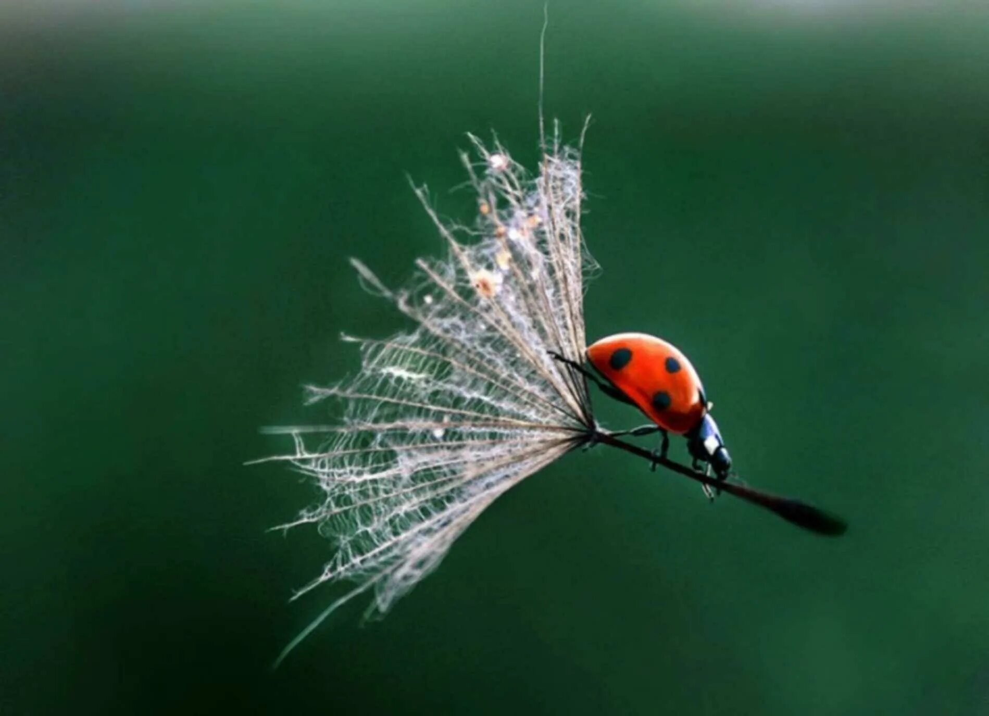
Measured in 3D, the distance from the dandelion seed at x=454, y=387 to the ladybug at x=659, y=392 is 0.9 cm.
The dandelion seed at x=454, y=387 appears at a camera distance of 6.1 cm.
